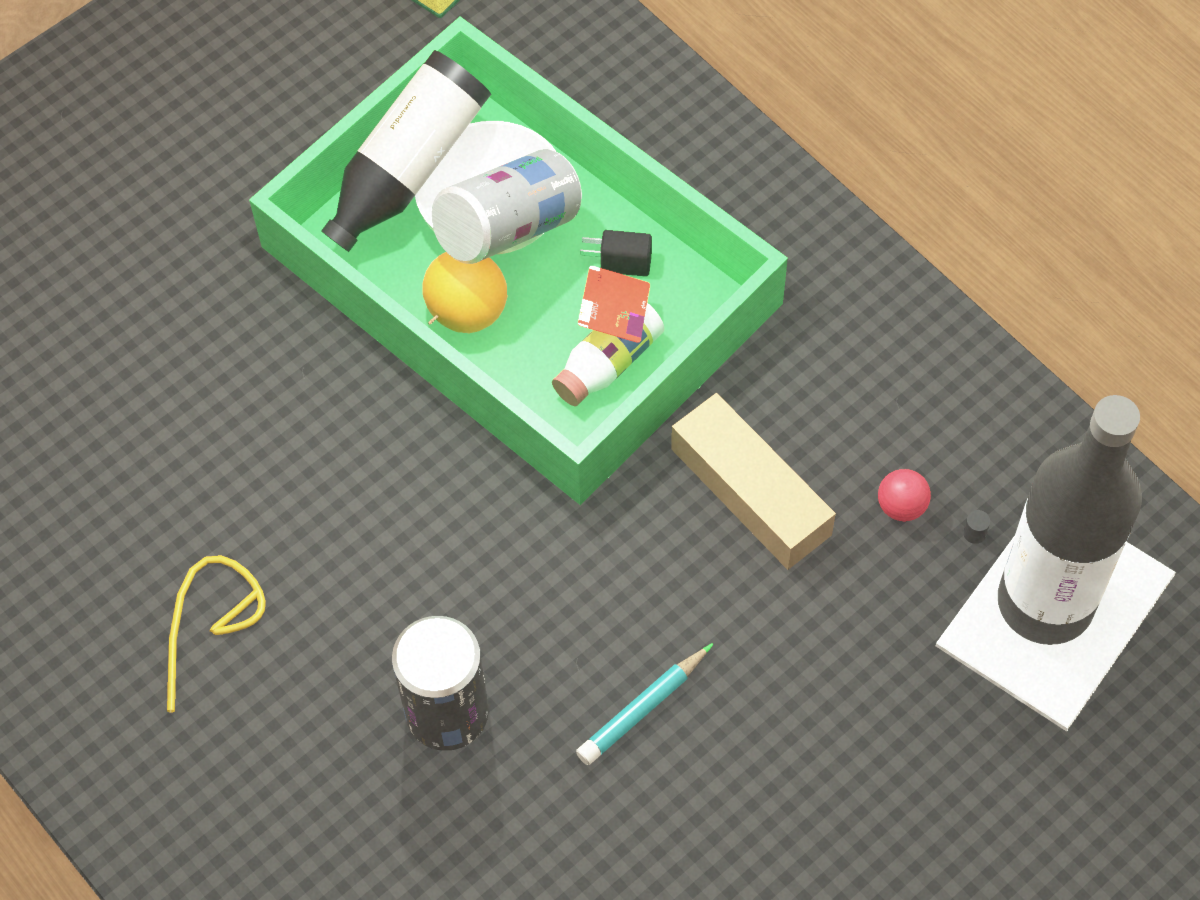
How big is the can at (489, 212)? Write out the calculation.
True size ≈ 13.2 cm
Opposite edges: (436, 236), (576, 175)
Size in the image = √((576 - 436)² + (236 - 175)²) = 153 px
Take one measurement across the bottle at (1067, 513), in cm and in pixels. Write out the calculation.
True size ≈ 7.4 cm
Opposite edges: (1028, 497), (1126, 539)
Size in the image = √((1126 - 1028)² + (539 - 497)²) = 107 px
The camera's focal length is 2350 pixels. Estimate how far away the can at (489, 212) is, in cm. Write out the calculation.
Depth = focal length × true size / size in the image = 2350 × 13.2 / 153 = 202.7 cm
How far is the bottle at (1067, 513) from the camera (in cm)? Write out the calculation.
Depth = focal length × true size / size in the image = 2350 × 7.4 / 107 = 162.5 cm
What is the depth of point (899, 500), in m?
1.900
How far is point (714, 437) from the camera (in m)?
1.925
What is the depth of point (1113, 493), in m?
1.605
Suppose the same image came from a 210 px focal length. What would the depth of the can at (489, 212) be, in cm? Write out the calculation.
Depth = focal length × true size / size in the image = 210 × 13.2 / 153 = 18.1 cm
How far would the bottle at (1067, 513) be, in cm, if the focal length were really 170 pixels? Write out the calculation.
Depth = focal length × true size / size in the image = 170 × 7.4 / 107 = 11.8 cm
